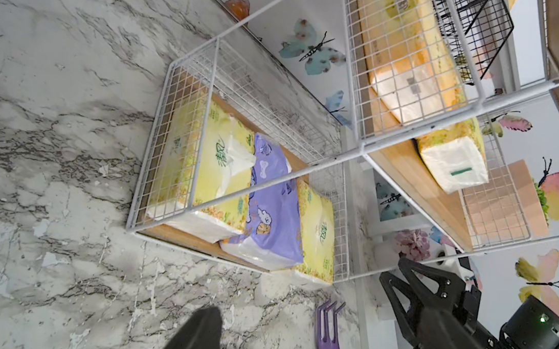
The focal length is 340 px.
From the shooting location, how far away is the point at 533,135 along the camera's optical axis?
2.393 feet

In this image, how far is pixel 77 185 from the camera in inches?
12.50

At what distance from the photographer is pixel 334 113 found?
2.780 ft

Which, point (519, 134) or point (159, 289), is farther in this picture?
point (519, 134)

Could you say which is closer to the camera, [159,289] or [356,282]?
[159,289]

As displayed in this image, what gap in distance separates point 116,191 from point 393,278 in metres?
0.350

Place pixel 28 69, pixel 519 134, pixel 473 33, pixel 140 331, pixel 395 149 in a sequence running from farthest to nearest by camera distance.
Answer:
pixel 519 134 > pixel 473 33 > pixel 140 331 > pixel 28 69 > pixel 395 149

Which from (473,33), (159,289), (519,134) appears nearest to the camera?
(159,289)

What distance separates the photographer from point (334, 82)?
29.35 inches

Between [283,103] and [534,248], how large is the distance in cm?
59.2

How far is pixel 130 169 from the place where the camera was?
360mm

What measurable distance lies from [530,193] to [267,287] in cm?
48.2

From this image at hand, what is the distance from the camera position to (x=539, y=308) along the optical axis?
0.401 metres

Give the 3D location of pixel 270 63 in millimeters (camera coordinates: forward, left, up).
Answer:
(627, 14, 194)

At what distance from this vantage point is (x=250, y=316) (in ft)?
1.480

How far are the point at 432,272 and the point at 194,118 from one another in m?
0.338

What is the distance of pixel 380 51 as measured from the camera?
0.241 m

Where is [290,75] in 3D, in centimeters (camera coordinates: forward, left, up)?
(68.0, -2.4, 18.7)

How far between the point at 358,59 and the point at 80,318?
285mm

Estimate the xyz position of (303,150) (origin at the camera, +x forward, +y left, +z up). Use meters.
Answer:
(0.651, -0.049, 0.044)

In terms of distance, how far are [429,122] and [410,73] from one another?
4.7cm

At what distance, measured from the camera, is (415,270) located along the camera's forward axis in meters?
0.440

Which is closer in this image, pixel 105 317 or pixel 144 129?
pixel 105 317
